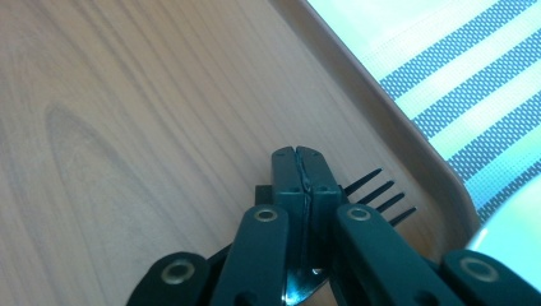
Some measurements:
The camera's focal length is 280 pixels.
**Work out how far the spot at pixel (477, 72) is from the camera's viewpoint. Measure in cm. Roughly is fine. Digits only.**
13

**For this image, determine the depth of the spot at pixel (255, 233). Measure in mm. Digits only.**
63

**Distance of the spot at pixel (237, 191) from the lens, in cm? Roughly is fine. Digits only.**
11

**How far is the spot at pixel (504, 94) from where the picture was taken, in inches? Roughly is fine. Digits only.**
5

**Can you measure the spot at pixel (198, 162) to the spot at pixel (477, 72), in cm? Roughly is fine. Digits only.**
14

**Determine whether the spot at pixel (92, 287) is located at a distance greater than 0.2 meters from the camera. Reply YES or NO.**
NO

